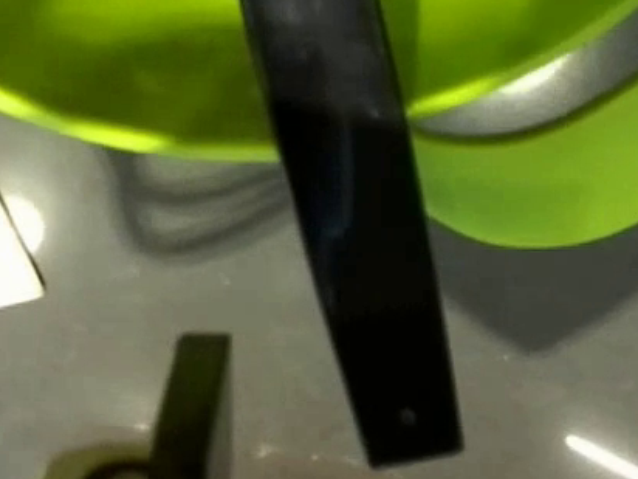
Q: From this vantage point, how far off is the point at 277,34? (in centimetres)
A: Close to 17.7 cm.
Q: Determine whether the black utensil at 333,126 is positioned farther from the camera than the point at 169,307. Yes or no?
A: no
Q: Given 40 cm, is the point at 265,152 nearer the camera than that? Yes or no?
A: yes
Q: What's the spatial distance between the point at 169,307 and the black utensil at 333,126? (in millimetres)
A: Around 147 mm.
